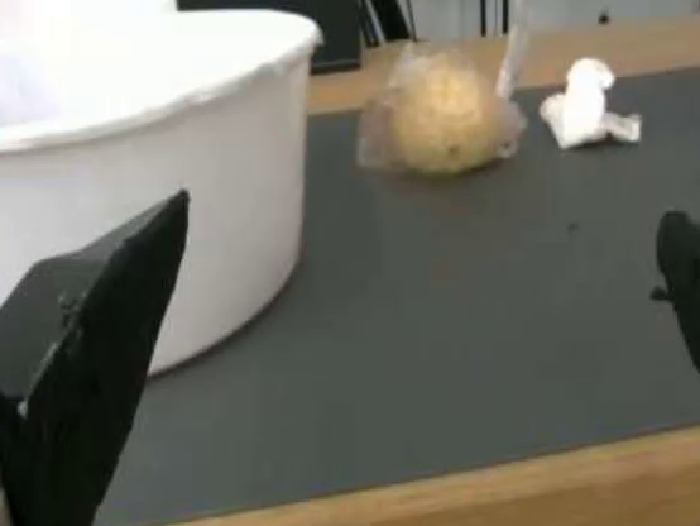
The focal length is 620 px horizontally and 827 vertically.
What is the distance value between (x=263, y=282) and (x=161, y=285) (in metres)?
0.160

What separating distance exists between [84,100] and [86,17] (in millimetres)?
486

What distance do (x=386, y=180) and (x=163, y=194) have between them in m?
0.213

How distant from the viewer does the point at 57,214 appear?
0.209 metres

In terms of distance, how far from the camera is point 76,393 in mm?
91

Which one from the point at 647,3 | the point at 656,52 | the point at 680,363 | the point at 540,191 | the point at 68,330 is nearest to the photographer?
the point at 68,330

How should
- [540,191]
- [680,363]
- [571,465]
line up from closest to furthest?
[571,465], [680,363], [540,191]

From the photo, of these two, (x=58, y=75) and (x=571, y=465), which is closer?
(x=571, y=465)

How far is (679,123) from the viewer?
17.92 inches

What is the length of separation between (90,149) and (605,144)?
35.5cm

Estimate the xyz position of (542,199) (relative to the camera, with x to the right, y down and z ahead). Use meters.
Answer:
(0.118, -0.029, 0.368)

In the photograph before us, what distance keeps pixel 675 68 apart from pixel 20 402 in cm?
63.3

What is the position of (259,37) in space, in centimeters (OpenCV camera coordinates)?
(-5.2, -9.9, 35.7)

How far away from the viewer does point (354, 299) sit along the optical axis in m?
0.300

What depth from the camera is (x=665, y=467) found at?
0.672 feet

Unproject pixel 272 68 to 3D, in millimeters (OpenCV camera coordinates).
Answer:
(-31, -59, 246)

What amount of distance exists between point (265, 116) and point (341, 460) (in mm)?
107

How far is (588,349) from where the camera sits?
252 mm

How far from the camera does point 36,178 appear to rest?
7.96 inches

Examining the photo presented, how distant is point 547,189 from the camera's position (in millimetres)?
381

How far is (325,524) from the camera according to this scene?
0.199 meters

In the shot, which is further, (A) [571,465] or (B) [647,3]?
(B) [647,3]

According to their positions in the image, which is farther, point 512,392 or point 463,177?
point 463,177
